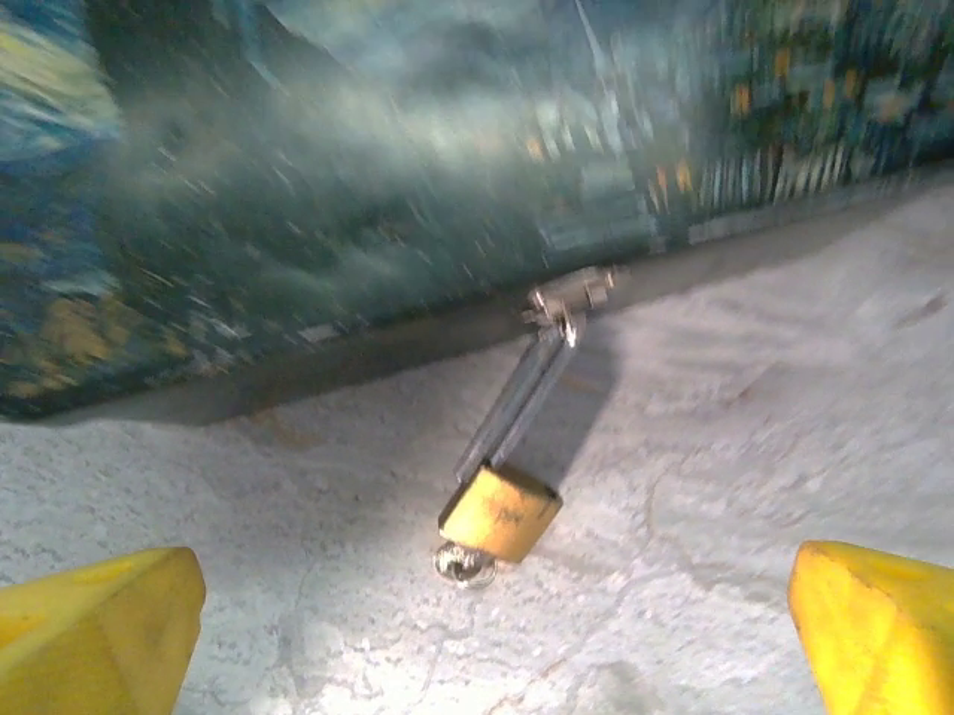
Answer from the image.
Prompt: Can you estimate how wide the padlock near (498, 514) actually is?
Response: 30 mm.

